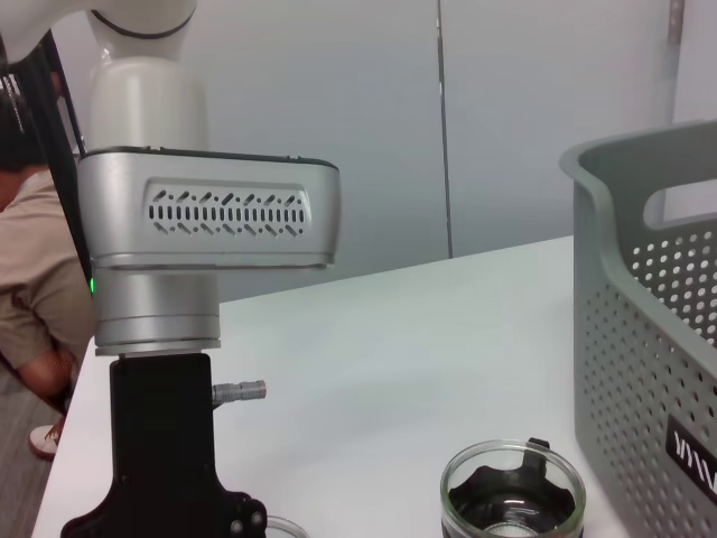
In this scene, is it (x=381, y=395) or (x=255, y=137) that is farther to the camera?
(x=255, y=137)

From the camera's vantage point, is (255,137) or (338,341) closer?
(338,341)

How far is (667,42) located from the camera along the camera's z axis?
68.1 cm

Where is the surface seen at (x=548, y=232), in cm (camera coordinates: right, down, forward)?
(21.3, -4.7, 79.2)

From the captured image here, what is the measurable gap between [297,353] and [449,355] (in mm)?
129

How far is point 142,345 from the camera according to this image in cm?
30.0

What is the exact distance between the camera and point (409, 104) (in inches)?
28.03

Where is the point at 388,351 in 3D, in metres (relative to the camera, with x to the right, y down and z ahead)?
(0.019, 0.066, 0.565)

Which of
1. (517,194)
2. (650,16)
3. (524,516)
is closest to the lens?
(524,516)

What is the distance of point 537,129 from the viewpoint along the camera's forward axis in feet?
2.400

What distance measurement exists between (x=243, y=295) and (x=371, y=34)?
1.083ft

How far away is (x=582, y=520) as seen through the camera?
0.347 meters

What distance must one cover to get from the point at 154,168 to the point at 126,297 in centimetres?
5.9

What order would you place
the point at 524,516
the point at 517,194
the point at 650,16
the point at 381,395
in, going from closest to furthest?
the point at 524,516
the point at 381,395
the point at 650,16
the point at 517,194

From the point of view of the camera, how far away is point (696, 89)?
65.4 centimetres

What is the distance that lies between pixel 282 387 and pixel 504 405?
0.172 meters

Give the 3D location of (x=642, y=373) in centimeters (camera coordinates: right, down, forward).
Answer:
(13.0, 4.7, 32.0)

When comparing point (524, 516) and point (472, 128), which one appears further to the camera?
point (472, 128)

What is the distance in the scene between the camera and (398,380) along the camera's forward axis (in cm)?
52.8

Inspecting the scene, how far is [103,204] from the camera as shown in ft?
0.924

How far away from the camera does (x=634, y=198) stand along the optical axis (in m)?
0.406

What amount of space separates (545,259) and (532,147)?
14.0 centimetres

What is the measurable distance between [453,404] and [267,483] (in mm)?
144
